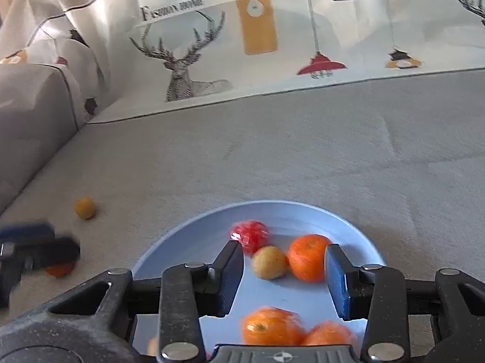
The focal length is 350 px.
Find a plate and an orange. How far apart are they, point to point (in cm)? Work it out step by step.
Plate: at (200, 238), depth ≈ 29.1 cm
Orange: at (306, 250), depth ≈ 24.6 cm
Gap across the image ≈ 8.8 cm
Depth gap = 29.1 − 24.6 = 4.5 cm
Straight-line distance = √(gap across the image² + depth gap²) = √(8.8² + 4.5²) = 9.9 cm
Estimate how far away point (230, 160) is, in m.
0.408
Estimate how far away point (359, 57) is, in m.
0.558
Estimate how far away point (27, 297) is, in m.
0.274
